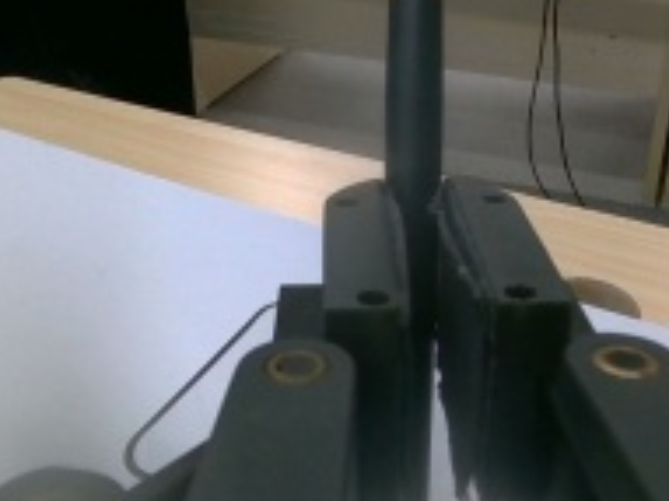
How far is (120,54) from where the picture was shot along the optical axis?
137.4 cm

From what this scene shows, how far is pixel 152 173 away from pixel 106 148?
0.06m

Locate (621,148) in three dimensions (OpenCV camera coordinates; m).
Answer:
(0.607, -0.215, 1.588)

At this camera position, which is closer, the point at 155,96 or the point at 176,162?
the point at 176,162

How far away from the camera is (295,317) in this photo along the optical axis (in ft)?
0.29

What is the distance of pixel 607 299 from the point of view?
0.37m

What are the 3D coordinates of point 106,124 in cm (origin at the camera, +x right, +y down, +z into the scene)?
(-17.2, -9.6, 57.3)

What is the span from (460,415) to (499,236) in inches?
0.82

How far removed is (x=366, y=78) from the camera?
2092 millimetres

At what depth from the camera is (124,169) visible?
1.546 feet

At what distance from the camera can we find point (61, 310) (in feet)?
1.21

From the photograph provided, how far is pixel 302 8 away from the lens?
5.460ft

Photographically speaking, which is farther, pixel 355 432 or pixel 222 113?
pixel 222 113

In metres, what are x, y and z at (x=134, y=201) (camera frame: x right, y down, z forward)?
(-0.115, -0.029, 0.441)

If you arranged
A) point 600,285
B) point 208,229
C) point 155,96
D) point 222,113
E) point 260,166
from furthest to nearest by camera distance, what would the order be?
point 222,113, point 155,96, point 260,166, point 208,229, point 600,285

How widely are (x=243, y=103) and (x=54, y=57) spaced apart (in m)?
0.75

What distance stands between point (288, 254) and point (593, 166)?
135.3 cm

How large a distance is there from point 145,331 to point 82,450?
0.07m

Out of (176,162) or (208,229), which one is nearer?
(208,229)

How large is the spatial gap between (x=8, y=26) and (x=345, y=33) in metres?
0.69

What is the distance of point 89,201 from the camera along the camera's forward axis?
445 millimetres

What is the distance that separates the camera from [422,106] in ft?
0.32

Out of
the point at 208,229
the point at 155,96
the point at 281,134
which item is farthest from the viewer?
the point at 281,134
